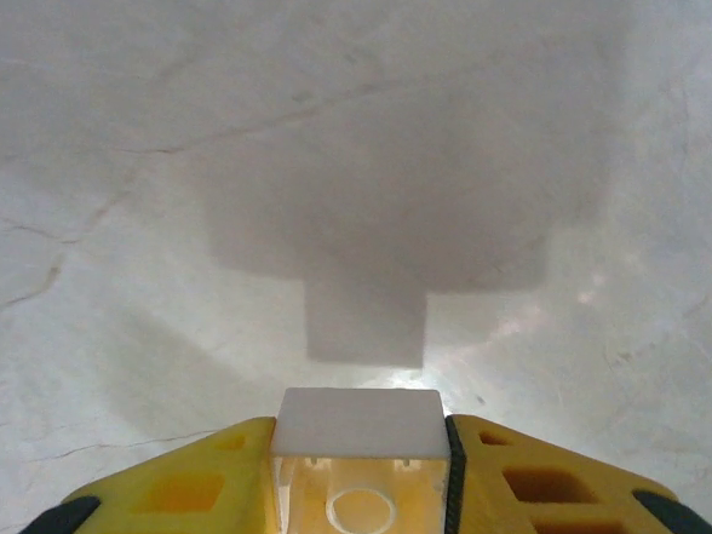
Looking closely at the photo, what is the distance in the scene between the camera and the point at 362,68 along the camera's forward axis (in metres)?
0.110

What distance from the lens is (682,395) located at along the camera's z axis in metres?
0.125

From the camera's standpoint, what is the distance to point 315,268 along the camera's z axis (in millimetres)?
125

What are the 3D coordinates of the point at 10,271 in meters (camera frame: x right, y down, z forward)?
(-0.098, 0.001, 0.134)

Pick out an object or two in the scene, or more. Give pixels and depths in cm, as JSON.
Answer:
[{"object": "table", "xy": [155, 155], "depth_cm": 12.1}, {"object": "pale brick", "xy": [361, 417], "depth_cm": 9.0}]

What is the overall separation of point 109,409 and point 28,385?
2.6cm

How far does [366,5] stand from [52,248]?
0.344 feet

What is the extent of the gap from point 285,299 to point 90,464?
0.088 meters

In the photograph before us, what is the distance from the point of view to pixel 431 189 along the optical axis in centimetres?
11.6

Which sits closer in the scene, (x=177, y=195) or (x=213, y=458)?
(x=213, y=458)

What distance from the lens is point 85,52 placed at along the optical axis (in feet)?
0.378

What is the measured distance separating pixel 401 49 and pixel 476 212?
0.138 ft

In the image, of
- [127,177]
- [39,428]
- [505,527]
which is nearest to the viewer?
[505,527]

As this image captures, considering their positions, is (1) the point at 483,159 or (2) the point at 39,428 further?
(2) the point at 39,428

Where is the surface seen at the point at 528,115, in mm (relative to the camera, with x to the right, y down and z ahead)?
(40, -35, 110)

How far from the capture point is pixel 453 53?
0.107 metres

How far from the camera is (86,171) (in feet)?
0.405

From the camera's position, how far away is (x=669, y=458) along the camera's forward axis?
0.427 feet
